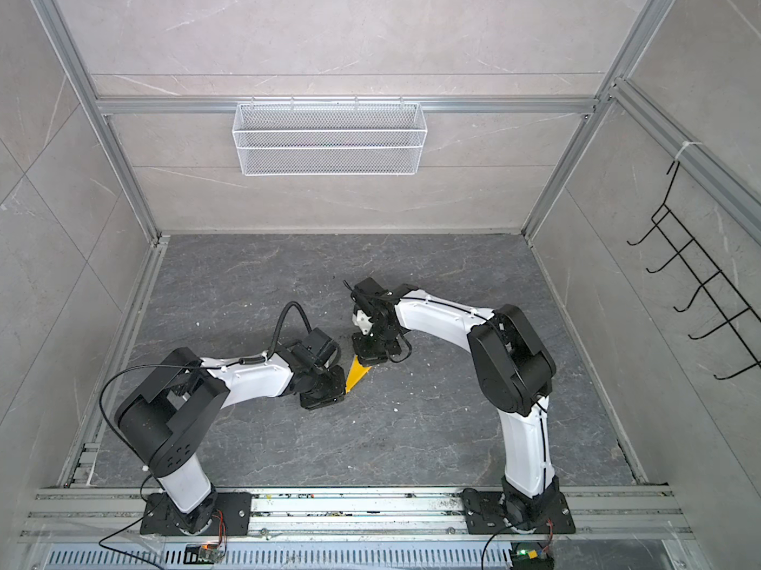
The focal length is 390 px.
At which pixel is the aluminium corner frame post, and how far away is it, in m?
(159, 242), 1.249 m
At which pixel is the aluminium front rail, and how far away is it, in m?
(111, 514), 0.761 m
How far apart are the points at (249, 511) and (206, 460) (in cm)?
13.6
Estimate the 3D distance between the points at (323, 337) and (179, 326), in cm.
46.7
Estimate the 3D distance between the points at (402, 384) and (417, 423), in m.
0.092
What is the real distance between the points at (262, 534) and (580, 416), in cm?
71.8
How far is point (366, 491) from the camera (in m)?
0.776
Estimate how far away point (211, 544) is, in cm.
72.6
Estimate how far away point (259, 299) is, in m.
1.078
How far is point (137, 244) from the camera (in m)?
1.189
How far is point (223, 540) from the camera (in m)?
0.715
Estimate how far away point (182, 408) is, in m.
0.468
